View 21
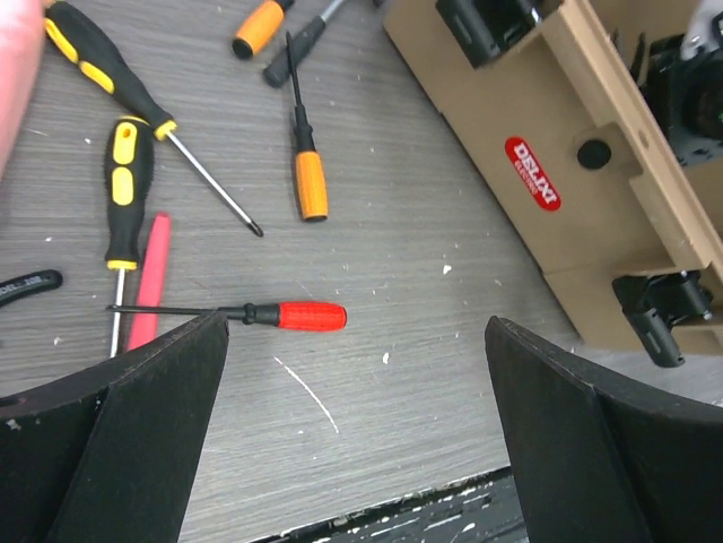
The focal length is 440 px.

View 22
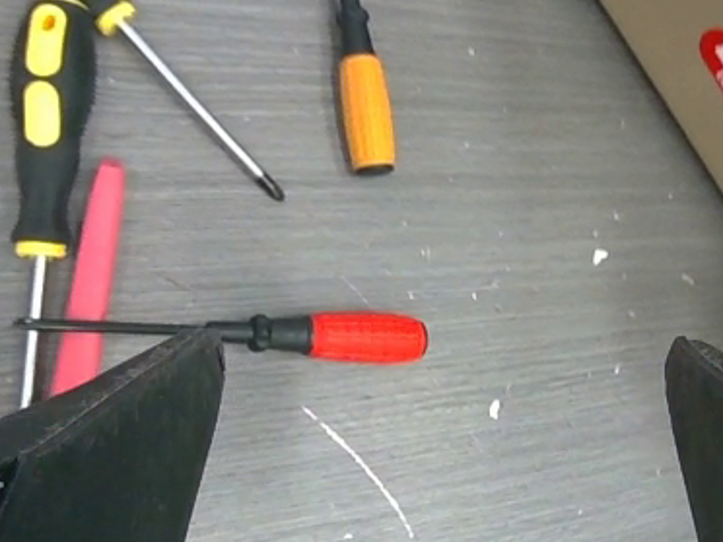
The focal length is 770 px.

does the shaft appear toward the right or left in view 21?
Left
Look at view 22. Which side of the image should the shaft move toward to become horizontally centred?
Right
